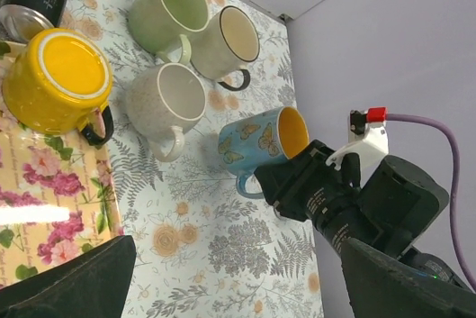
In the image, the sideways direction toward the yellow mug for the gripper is left.
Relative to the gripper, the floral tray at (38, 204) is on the left.
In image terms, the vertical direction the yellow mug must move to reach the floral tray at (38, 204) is down.
